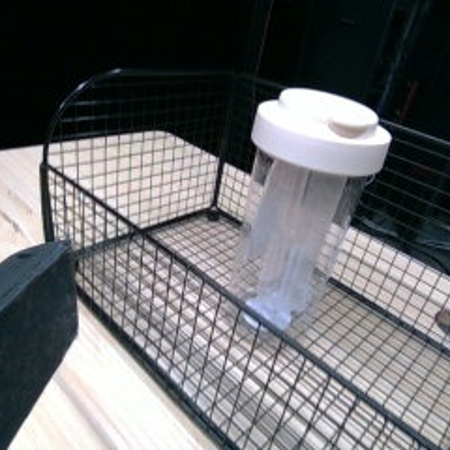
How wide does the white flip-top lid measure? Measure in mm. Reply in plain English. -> About 77 millimeters across.
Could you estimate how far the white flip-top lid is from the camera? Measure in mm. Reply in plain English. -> The white flip-top lid sits about 226 millimeters away.
